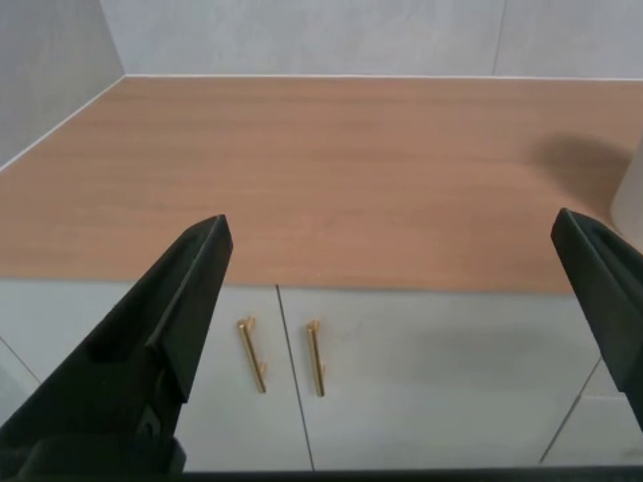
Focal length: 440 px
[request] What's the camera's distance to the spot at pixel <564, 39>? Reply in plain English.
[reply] The spot at pixel <564, 39> sits about 82.3 centimeters away.
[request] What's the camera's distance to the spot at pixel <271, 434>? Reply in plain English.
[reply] The spot at pixel <271, 434> sits about 78.5 centimeters away.
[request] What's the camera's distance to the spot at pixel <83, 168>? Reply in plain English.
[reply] The spot at pixel <83, 168> sits about 67.3 centimeters away.
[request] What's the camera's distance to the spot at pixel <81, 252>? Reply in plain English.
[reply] The spot at pixel <81, 252> sits about 51.4 centimeters away.
